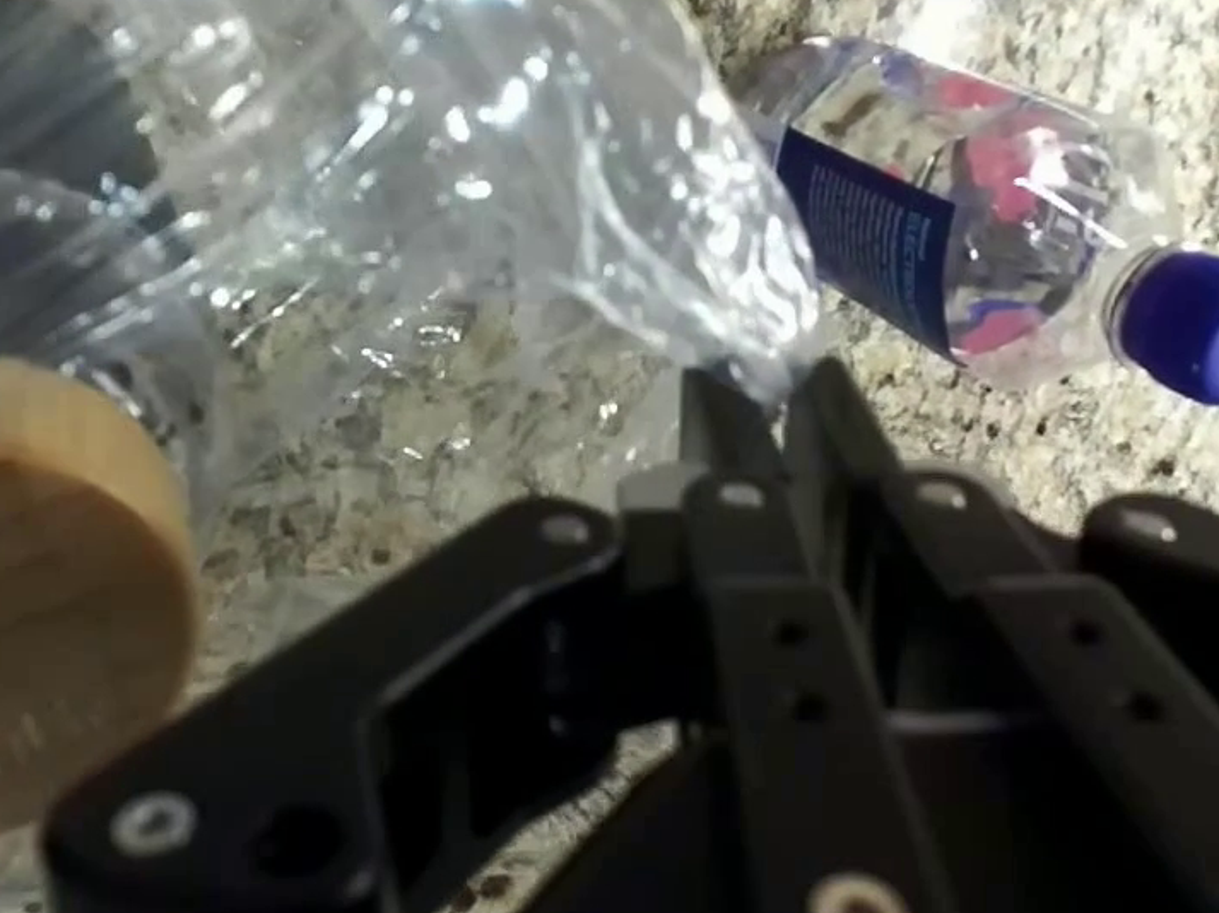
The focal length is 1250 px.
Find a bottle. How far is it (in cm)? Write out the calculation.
Location: (1001, 243)
Endpoints: (970, 369), (1056, 100)
Size in the image = √((1056 − 970)² + (369 − 100)²) = 282 px
Physical size ≈ 7.2 cm
Distance = focal length × physical size ÷ size in the image = 1250 × 7.2 ÷ 282 = 31.9 cm
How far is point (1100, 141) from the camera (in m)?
0.305
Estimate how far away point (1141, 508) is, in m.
0.126
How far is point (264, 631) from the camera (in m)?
0.402
